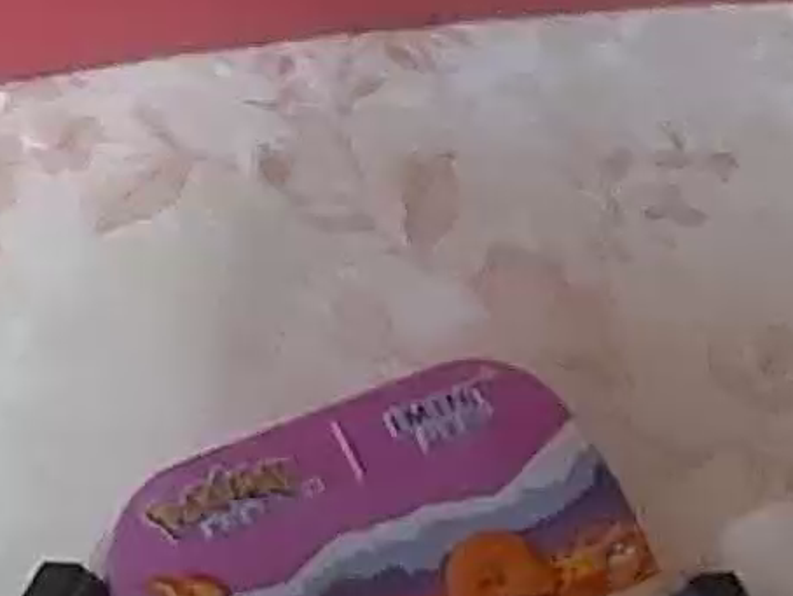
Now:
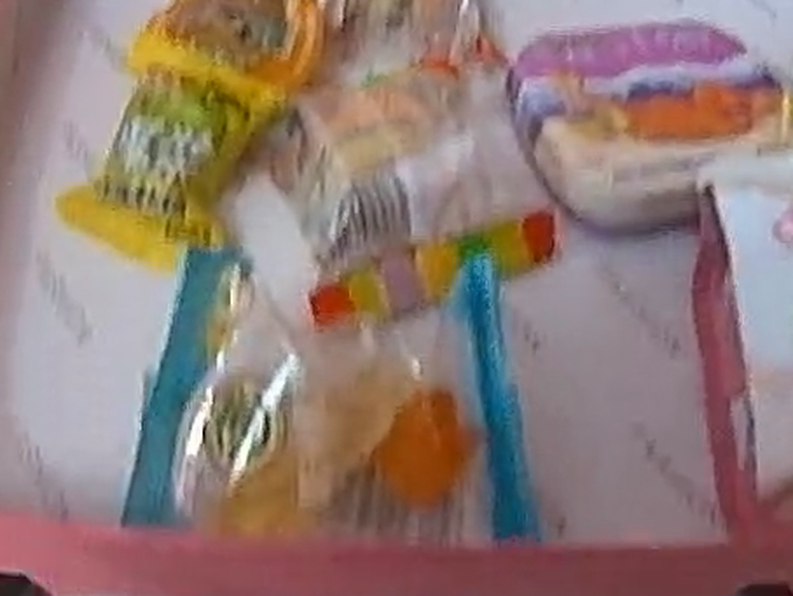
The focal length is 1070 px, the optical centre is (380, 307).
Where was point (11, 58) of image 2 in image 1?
out of view
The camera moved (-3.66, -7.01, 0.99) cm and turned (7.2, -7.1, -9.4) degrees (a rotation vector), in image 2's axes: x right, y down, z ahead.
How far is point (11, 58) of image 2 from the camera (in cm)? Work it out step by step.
Same point in image 1: out of view, so can't triangulate
Depth: about 22.0 cm
